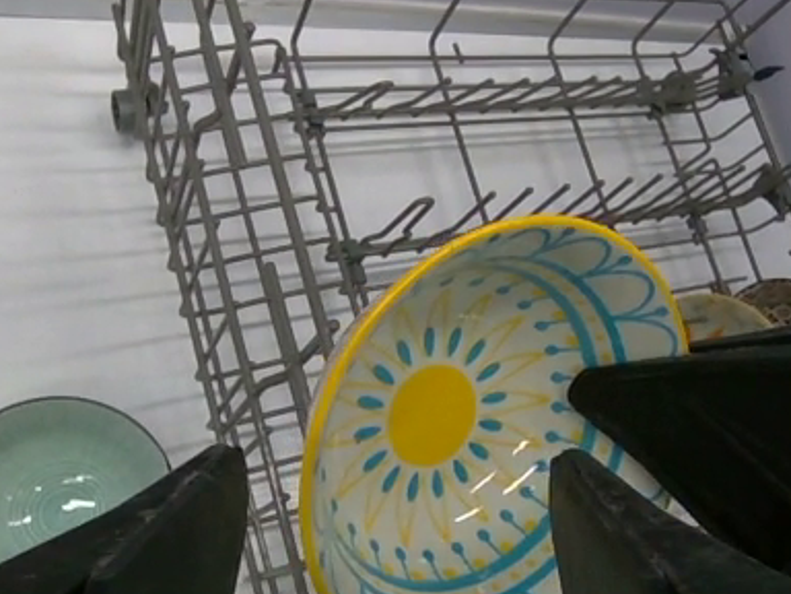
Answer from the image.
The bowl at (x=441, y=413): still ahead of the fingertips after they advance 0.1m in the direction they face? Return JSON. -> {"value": false}
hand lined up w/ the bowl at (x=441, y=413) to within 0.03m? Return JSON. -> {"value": false}
